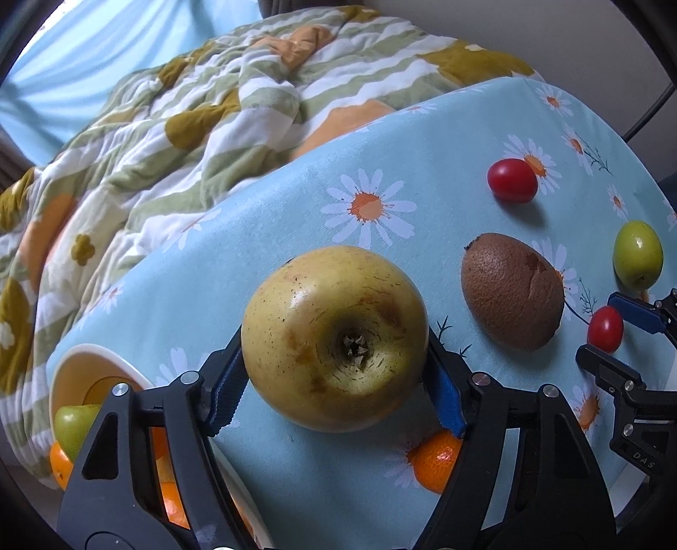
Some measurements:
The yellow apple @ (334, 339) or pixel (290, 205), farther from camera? pixel (290, 205)
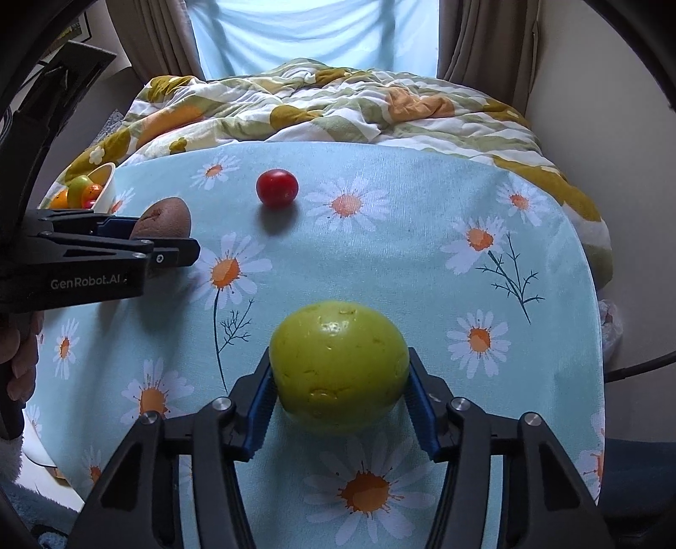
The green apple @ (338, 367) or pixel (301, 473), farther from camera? pixel (301, 473)
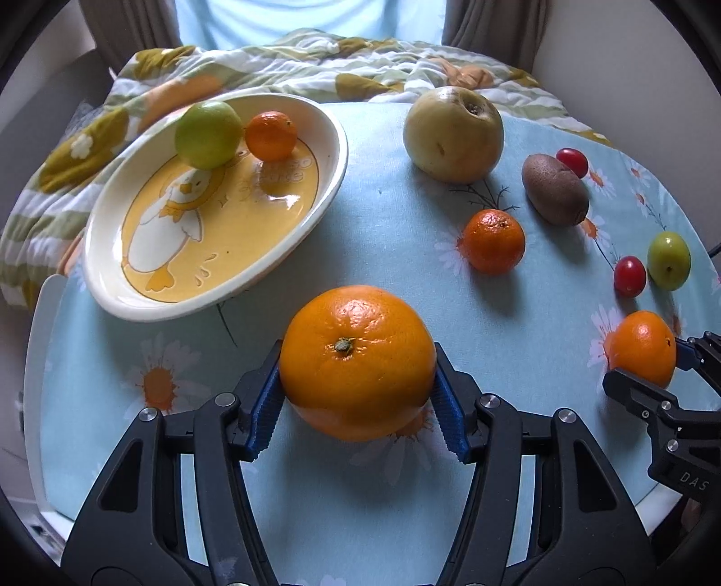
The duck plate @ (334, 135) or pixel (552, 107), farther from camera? pixel (552, 107)
